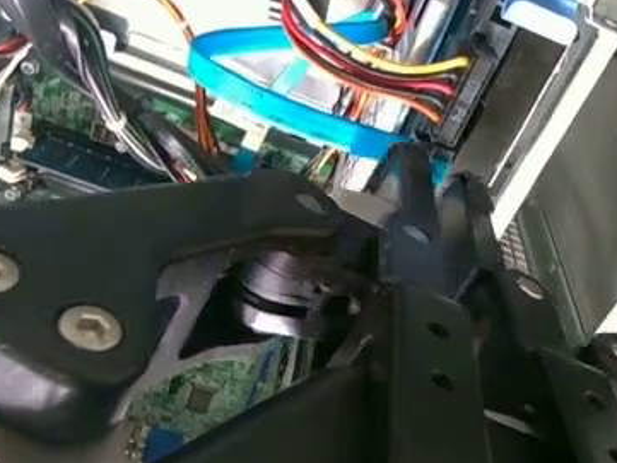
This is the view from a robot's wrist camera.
the surface at 467,140–the surface at 317,315 distance: 3 inches
the surface at 453,154 depth: 7 inches
d(the surface at 118,118, the surface at 72,352): 8 inches
the surface at 457,23 camera distance: 6 inches
